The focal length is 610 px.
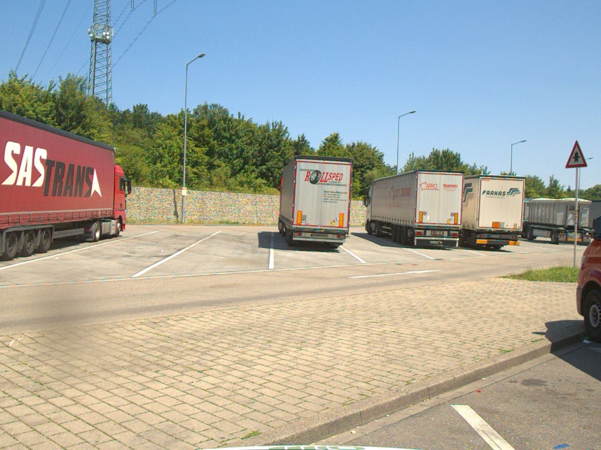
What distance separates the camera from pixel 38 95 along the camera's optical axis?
42947mm

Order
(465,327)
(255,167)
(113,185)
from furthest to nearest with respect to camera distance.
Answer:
(255,167) → (113,185) → (465,327)

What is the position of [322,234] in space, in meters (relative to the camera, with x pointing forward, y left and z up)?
(27.06, -0.97, -0.42)

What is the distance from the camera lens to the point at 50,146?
1979 cm

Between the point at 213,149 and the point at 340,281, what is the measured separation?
138 feet

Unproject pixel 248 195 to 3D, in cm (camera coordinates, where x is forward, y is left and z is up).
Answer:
(5396, 464, 248)

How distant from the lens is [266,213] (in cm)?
5535

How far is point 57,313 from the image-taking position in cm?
922

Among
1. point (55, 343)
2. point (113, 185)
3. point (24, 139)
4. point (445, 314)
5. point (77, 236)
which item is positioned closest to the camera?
point (55, 343)

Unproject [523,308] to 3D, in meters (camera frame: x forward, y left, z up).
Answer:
(10.17, -3.70, -1.33)

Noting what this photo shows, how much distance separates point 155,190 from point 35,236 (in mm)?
28083

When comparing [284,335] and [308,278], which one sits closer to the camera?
[284,335]

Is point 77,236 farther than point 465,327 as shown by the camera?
Yes

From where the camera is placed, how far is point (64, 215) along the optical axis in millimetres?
21461

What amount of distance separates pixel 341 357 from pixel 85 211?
19672 mm

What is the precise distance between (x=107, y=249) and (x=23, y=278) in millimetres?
8419

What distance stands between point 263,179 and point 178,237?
29043 millimetres

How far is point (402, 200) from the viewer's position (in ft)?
116

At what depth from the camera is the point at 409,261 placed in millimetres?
23524

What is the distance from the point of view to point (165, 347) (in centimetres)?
645

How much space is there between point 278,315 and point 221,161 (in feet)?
158

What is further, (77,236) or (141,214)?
(141,214)

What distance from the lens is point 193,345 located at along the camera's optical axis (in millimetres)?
6585
